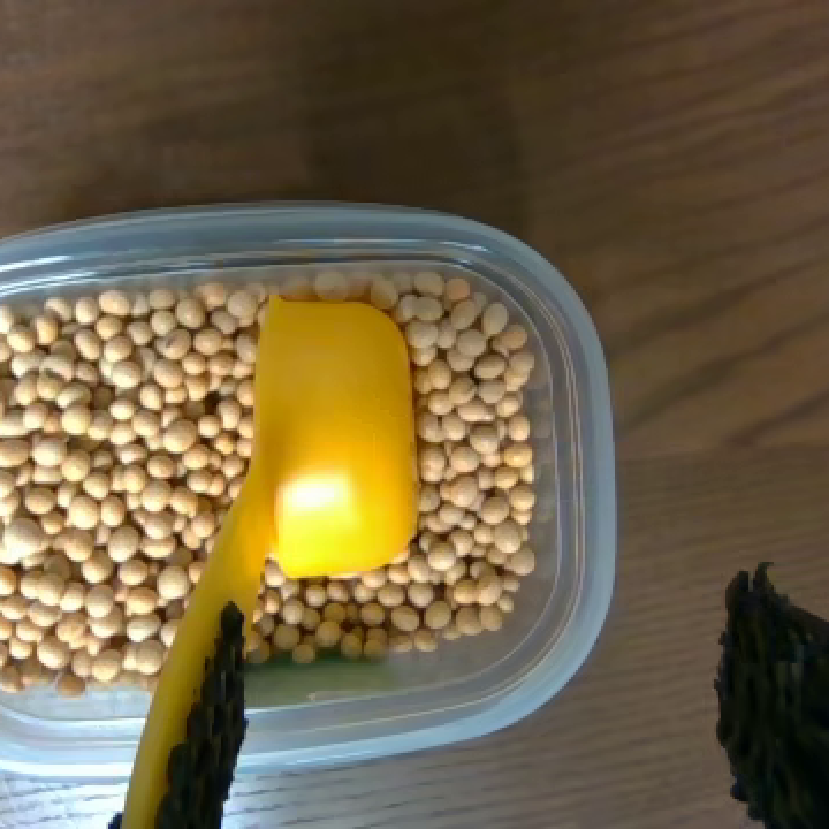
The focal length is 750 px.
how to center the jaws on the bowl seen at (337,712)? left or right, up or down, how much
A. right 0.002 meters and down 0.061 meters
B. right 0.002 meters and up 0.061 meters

A.

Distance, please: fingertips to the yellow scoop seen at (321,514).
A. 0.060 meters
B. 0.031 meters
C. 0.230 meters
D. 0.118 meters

A.

